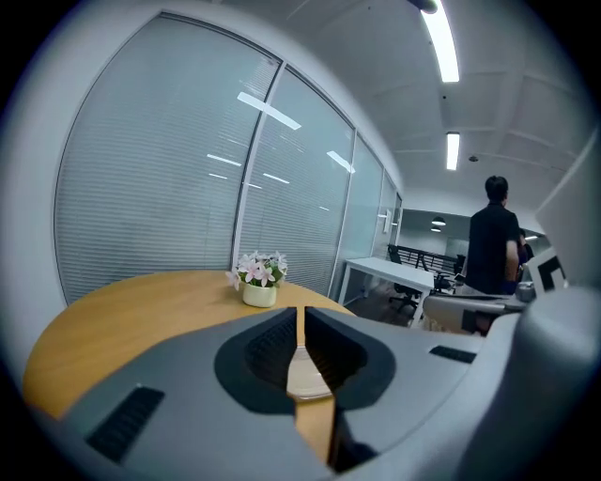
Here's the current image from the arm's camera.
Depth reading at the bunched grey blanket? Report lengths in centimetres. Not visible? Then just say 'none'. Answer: none
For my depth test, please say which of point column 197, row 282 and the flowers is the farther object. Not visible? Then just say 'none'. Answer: point column 197, row 282
